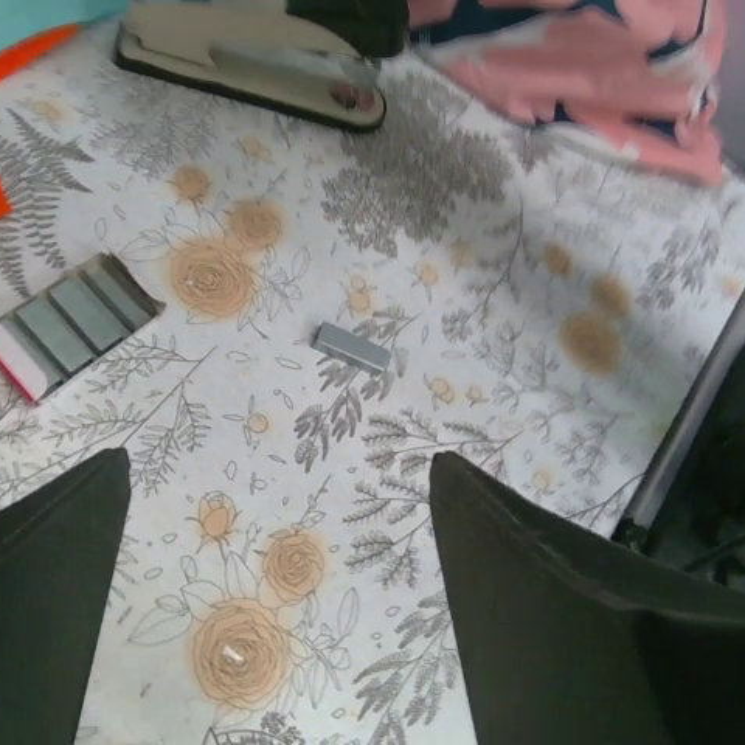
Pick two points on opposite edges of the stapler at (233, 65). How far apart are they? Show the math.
Actual size: about 15.3 cm
Endpoints: (118, 65), (377, 65)
Size in pixels = 377 - 118 = 259 px
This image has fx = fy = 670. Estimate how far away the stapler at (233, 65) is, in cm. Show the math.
Distance from the camera = focal length * actual size / size in pixels = 670 * 15.3 / 259 = 39.6 cm
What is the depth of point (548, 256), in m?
0.40
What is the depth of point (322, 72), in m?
0.38
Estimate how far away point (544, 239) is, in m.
0.41
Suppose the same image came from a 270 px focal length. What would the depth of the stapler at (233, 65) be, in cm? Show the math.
Distance from the camera = focal length * actual size / size in pixels = 270 * 15.3 / 259 = 15.9 cm
